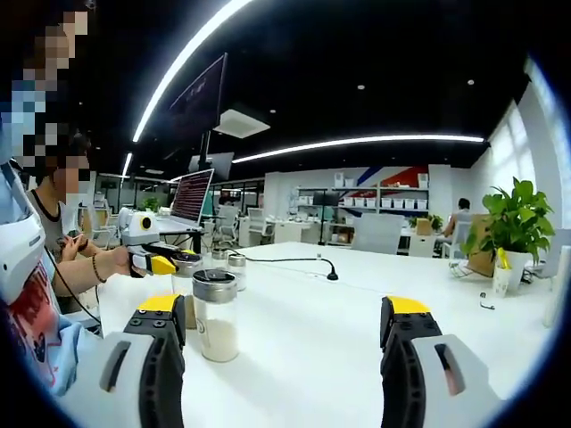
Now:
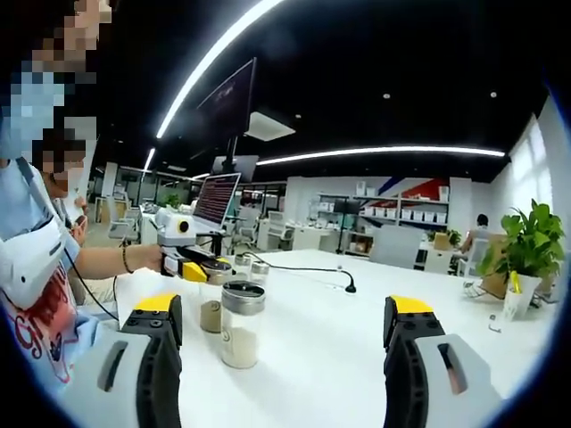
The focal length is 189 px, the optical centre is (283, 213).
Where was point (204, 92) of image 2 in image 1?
[177, 91]
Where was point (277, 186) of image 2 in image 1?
[255, 183]
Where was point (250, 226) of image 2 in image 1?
[230, 224]
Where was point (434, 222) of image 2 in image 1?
[415, 209]
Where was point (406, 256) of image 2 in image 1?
[388, 243]
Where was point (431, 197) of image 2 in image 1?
[410, 185]
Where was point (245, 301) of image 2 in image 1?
[216, 288]
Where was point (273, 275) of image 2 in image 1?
[252, 268]
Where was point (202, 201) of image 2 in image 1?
[178, 201]
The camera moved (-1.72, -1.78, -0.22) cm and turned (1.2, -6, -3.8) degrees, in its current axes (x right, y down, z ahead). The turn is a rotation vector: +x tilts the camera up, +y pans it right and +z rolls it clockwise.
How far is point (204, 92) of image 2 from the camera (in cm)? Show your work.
Same point in image 1: (177, 91)
Lens distortion: too large to triangulate
Depth by eye ≈ 235.9 cm
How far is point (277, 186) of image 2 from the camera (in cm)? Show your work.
Same point in image 1: (255, 183)
Lens distortion: small
Without the rotation = (255, 183) rotated by (-1.2, 6, 3.8) degrees = (277, 186)
Disparity in x = 277 − 277 = 0 px, too small to triangulate
Depth by eye ≈ 611.6 cm
